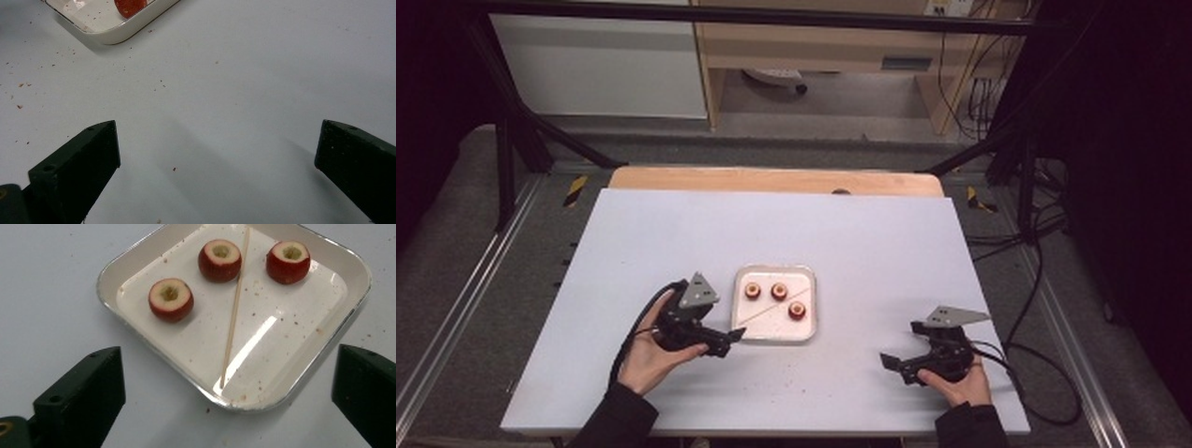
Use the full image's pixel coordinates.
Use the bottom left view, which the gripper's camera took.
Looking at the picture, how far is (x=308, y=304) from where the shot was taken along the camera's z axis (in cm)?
18.6

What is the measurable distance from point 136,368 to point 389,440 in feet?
0.44

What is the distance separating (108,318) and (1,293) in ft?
0.30

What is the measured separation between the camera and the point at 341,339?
6.84 inches

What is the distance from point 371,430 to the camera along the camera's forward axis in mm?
78

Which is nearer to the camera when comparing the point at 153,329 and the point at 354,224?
the point at 153,329

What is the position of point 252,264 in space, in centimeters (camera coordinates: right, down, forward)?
(4.3, -5.6, 20.7)

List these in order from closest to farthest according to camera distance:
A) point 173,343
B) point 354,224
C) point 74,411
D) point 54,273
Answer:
point 74,411
point 173,343
point 54,273
point 354,224

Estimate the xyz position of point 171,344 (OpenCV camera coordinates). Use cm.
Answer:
(-1.7, 0.6, 17.3)

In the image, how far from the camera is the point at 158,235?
0.21 m

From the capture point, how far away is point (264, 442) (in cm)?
14.2

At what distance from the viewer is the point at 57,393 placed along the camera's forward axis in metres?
0.07

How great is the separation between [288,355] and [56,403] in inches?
5.45

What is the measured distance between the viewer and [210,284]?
19.7 cm

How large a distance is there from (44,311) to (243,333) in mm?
146

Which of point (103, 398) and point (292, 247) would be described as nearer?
point (103, 398)

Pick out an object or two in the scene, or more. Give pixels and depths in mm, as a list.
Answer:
- tray (126, 263): 198 mm

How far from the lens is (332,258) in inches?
7.81
